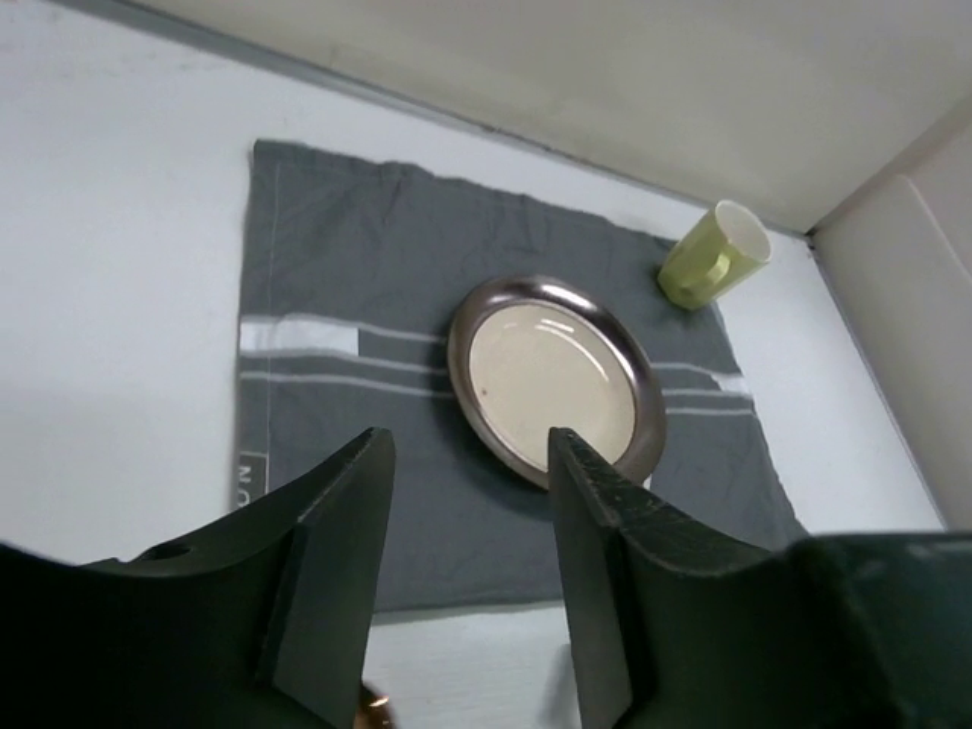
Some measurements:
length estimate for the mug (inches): 5.0
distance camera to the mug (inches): 24.0
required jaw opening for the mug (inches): 2.8
